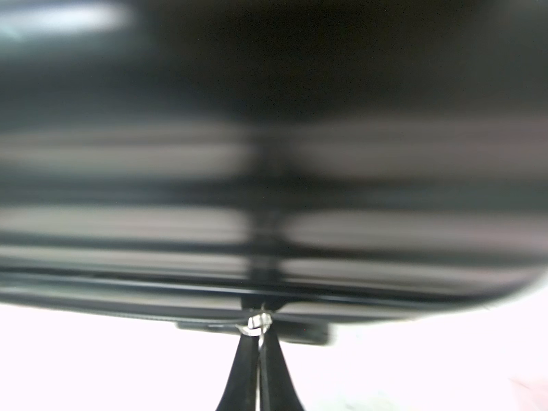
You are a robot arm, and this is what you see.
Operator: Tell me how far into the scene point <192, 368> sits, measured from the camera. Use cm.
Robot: Around 17.2 cm.
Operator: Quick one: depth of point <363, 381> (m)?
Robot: Roughly 0.166 m from the viewpoint.
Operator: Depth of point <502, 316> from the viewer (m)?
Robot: Looks like 0.182 m.
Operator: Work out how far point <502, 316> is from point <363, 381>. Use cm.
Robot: 11.0 cm
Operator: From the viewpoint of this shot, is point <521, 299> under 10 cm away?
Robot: No
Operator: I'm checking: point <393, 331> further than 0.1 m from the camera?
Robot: Yes
